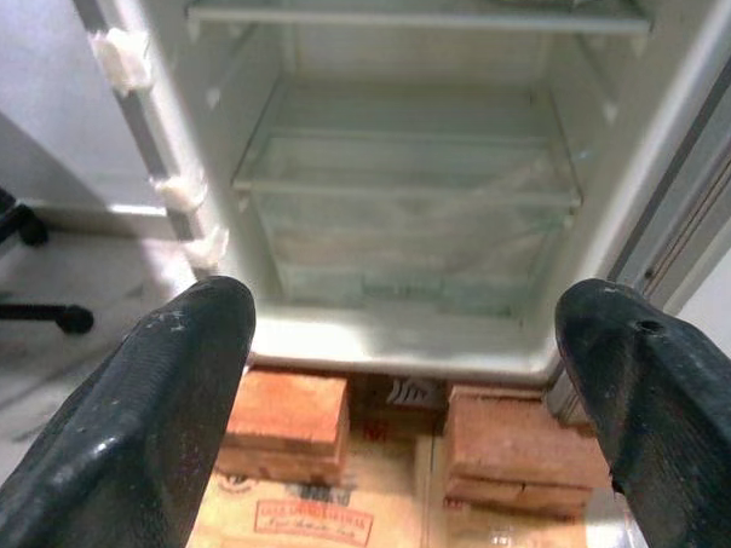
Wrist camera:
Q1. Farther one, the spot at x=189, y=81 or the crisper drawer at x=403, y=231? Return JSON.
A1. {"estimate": "crisper drawer at x=403, y=231"}

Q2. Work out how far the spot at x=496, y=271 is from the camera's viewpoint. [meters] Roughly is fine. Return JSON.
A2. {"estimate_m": 0.62}

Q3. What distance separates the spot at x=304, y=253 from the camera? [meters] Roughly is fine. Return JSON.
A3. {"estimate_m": 0.63}

